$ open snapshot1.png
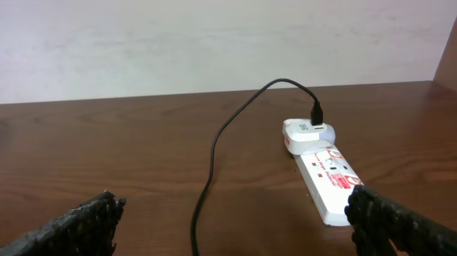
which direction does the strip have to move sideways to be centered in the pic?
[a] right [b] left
[b]
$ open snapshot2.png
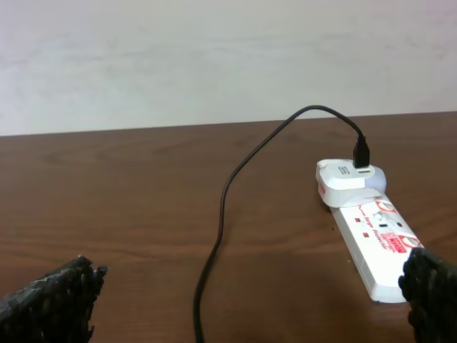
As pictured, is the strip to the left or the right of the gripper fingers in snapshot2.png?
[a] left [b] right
[b]
